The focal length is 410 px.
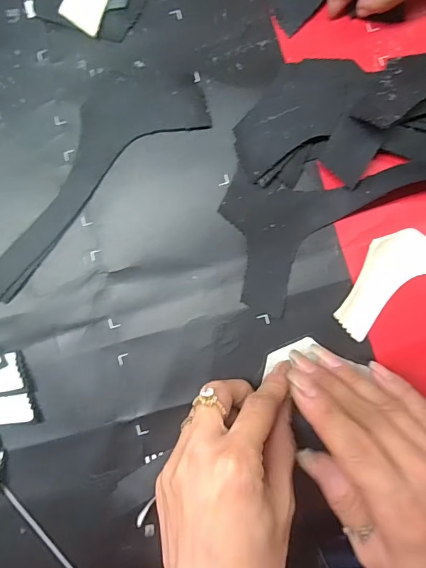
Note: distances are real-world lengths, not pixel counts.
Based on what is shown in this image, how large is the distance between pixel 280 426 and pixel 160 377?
0.08 meters

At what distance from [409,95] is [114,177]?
19.1 centimetres

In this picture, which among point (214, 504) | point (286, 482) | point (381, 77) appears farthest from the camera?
point (381, 77)

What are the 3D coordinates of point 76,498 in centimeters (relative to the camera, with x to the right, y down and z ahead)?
(-8.8, 13.7, 27.3)

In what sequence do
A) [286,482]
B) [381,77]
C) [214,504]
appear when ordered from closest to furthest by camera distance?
[214,504]
[286,482]
[381,77]

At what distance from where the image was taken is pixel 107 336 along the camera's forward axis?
0.900ft

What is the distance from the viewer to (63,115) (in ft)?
0.89

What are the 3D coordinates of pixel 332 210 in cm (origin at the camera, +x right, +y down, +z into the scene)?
(7.6, -4.8, 26.3)

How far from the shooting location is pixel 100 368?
0.899ft

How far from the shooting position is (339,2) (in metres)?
0.26

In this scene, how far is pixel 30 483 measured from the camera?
276 millimetres

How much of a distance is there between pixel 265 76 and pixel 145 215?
0.12 meters

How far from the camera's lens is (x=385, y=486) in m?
0.20

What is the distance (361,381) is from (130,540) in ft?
0.58

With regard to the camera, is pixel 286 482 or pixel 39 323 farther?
pixel 39 323

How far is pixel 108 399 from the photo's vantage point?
0.28 m

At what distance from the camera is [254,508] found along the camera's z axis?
0.20 metres

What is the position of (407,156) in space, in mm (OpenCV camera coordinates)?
(123, -81, 259)

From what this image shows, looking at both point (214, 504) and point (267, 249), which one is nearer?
point (214, 504)

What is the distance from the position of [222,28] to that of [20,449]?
12.25 inches

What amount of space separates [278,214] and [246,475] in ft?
0.50

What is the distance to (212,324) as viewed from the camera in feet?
0.89

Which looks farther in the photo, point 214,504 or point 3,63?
point 3,63
